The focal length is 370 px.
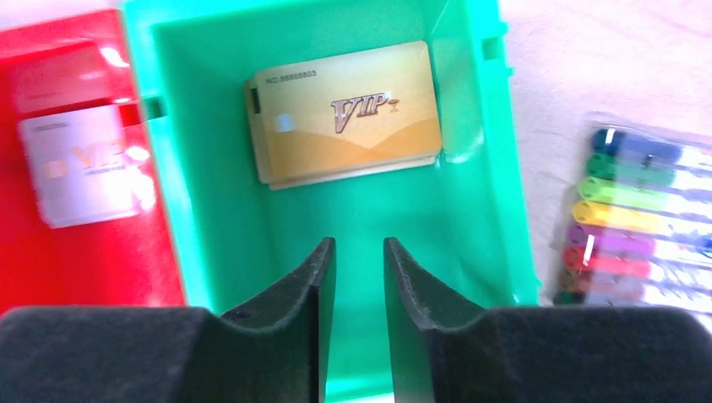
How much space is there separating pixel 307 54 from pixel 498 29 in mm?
87

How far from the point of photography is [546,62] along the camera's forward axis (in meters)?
0.190

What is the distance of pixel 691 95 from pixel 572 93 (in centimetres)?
6.3

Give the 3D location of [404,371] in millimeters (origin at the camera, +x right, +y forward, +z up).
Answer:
(11, 83, -39)

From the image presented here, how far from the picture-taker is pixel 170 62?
12.2 centimetres

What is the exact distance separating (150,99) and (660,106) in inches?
9.45

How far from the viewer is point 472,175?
0.143 m

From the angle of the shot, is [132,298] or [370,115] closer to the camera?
[370,115]

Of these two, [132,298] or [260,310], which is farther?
[132,298]

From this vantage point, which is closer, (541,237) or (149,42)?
(149,42)

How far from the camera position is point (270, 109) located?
181 mm

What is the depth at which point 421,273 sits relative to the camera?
0.103m

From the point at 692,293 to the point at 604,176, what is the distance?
79 millimetres

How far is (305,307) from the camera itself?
0.260 ft

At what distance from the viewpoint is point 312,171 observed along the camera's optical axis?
0.613ft

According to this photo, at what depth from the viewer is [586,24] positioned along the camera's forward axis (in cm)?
18.8

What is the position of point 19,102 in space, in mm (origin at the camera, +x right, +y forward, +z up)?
(-167, 184, 49)

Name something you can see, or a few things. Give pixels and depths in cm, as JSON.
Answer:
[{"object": "green bin", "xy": [209, 218], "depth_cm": 13.8}, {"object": "silver card", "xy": [78, 163], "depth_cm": 19.2}]
